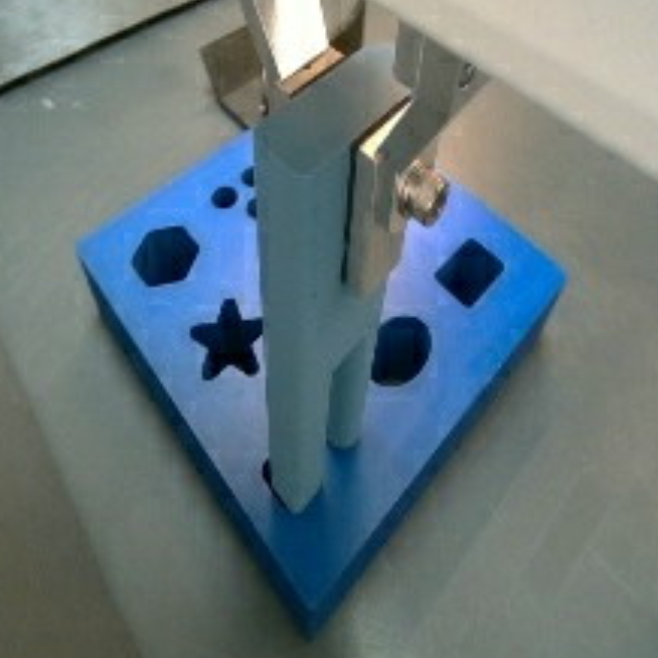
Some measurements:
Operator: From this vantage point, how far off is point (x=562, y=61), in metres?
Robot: 0.067 m
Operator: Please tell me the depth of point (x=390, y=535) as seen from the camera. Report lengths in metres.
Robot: 0.268 m
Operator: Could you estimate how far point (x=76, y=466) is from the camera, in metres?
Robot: 0.280 m
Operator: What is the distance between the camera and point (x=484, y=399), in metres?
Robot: 0.286 m
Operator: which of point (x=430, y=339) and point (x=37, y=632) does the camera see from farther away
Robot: point (x=430, y=339)
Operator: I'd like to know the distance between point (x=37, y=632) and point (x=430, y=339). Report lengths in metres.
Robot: 0.227 m
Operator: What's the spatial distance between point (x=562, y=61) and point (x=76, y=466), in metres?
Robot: 0.298 m
